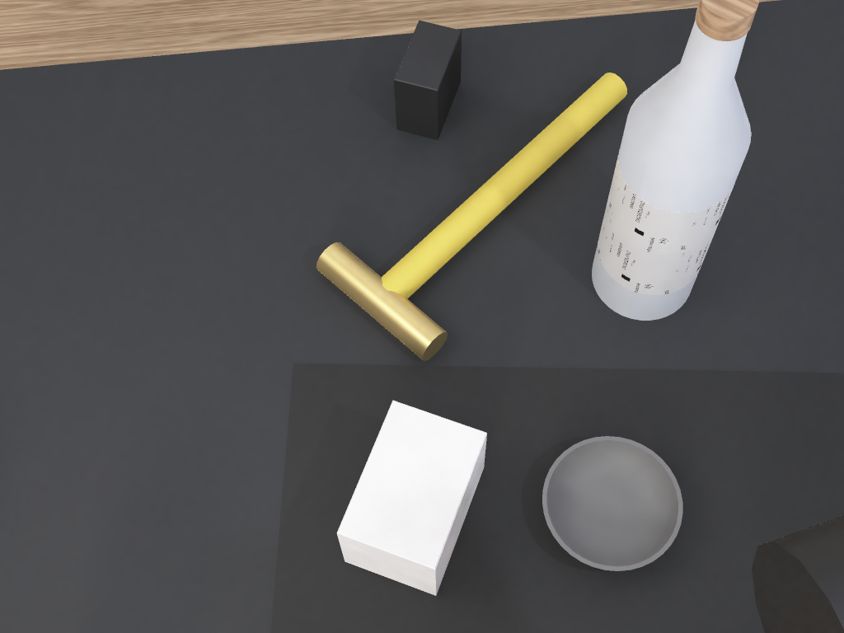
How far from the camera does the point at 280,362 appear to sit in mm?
845

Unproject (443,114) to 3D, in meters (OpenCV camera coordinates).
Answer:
(0.017, -0.162, 0.922)

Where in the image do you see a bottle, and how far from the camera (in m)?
(676, 170), 0.688 m

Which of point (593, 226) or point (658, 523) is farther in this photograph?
point (593, 226)

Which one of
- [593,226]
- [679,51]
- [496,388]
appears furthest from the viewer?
[679,51]

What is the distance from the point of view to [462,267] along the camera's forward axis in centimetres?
87.9

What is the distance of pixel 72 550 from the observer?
0.783 meters

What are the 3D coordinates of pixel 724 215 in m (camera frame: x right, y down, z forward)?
(0.235, -0.079, 0.896)

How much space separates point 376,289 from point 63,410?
24.2 centimetres

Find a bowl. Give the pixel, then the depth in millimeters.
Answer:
[612, 504], 787 millimeters

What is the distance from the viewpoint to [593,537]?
2.548 ft

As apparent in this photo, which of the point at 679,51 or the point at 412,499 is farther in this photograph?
the point at 679,51

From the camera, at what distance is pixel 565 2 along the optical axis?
181.0 centimetres

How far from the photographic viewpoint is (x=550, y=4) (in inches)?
71.21

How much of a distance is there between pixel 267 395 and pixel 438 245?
0.168 m

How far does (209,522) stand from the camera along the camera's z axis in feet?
2.594

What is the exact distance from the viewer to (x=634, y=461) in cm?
79.2

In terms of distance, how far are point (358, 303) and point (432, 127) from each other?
167 mm

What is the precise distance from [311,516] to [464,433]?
0.129 meters
